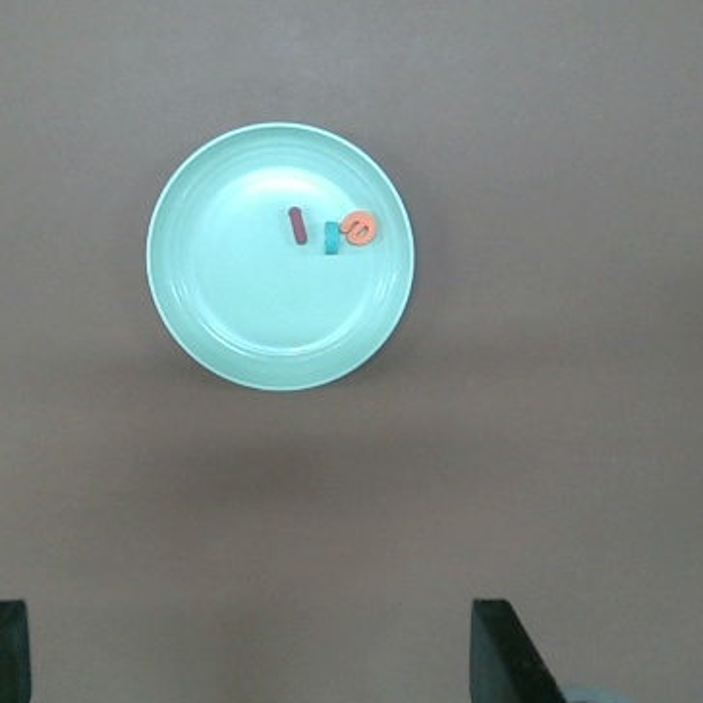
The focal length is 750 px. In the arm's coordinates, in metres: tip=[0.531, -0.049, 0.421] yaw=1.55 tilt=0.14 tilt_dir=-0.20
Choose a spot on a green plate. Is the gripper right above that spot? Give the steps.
Green plate: at (279, 313)
Spot straight below the gripper: (299, 291)
Offset right in the image ≈ -0.017 m
Offset up in the image ≈ -0.017 m
Image right, in the arm's axes = (cos(yaw), sin(yaw)) = (cos(1.55), sin(1.55)) = (0.021, 1.000)
Image up, in the arm's axes = (-sin(yaw), cos(yaw)) = (-1.000, 0.021)
Move = offset right · image right + offset up · image up = -0.017 · (0.021, 1.000) + (-0.017) · (-1.000, 0.021) = (0.017, -0.017) m
Target = tip + move = (0.531, -0.049) + (0.017, -0.017) = (0.548, -0.066) m
Length of the move = √(0.017² + (-0.017)²) = 0.024 m
Lined up (within 0.02 m)? 0.024 ≥ 0.02, so no
